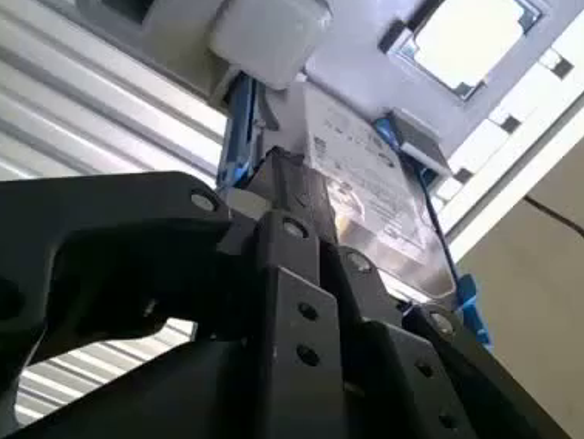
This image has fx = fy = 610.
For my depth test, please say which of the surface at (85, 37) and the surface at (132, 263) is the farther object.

The surface at (85, 37)

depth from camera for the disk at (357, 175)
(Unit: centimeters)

26.4 centimeters

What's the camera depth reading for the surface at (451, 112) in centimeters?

33.5 centimeters

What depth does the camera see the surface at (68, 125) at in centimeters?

34.2 centimeters

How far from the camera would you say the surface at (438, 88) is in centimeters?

32.3 centimeters

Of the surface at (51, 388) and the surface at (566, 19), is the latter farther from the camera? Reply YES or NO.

NO

